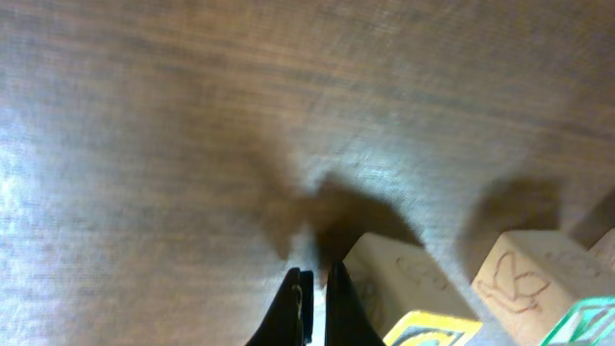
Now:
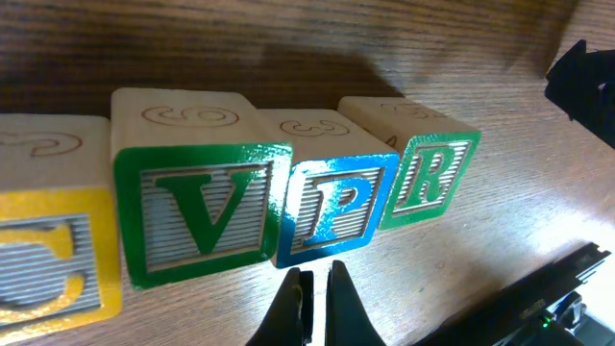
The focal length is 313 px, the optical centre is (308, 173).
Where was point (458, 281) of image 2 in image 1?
out of view
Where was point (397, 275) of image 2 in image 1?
out of view
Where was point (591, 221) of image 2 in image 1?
out of view
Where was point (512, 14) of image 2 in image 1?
out of view
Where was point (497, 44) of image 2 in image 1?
out of view
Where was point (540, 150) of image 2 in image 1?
out of view
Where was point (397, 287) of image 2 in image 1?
out of view
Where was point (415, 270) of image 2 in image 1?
out of view
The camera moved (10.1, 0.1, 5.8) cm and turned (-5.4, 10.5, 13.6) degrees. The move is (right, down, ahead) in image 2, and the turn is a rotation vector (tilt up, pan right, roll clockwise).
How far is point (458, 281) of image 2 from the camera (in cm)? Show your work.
In image 1: out of view, so can't triangulate
Estimated depth ≈ 22.9 cm
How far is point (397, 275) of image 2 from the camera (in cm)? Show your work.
In image 1: out of view, so can't triangulate
Estimated depth ≈ 17.5 cm
